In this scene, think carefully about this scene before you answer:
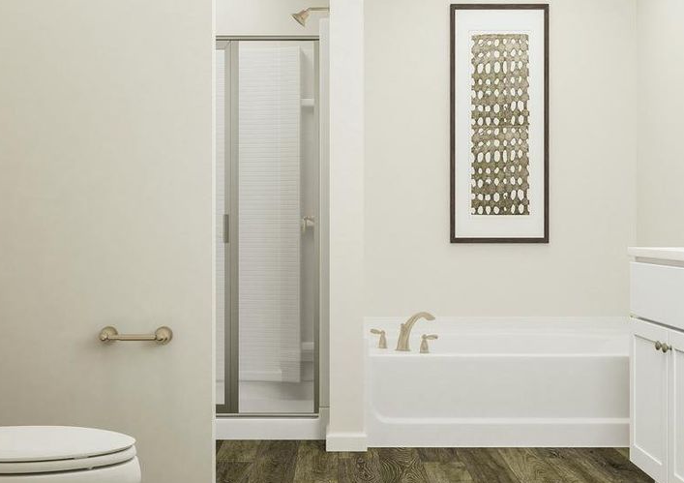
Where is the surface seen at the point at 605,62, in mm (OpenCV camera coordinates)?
(1530, -1041, 4366)

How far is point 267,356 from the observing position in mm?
3801

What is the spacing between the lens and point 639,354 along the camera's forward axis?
289cm

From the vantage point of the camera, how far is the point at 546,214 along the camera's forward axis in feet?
14.2

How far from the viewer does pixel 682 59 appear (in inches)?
149

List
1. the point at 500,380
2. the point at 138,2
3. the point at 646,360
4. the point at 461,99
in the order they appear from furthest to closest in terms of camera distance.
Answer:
the point at 461,99, the point at 500,380, the point at 646,360, the point at 138,2

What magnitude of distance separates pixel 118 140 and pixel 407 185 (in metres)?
2.50

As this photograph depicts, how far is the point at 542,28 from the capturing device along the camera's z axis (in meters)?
4.33

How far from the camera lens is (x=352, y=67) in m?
3.56

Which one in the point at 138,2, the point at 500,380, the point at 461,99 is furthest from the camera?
the point at 461,99

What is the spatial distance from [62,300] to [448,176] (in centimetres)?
271

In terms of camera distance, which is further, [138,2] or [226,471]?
[226,471]

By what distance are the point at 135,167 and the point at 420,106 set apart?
8.39 ft

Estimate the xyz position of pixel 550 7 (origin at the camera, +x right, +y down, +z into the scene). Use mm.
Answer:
(1213, -1359, 4350)

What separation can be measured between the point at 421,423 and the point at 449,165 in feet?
5.00

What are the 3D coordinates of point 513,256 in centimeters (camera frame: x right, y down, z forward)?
(99, 9, 436)

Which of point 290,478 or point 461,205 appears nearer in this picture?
point 290,478

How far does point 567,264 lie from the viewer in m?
4.37

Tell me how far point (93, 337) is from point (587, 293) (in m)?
3.11

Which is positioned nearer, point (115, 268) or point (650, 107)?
point (115, 268)

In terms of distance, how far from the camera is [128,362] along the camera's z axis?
210 centimetres

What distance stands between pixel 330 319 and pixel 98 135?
1.77 m

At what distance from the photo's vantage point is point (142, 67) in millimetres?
2055
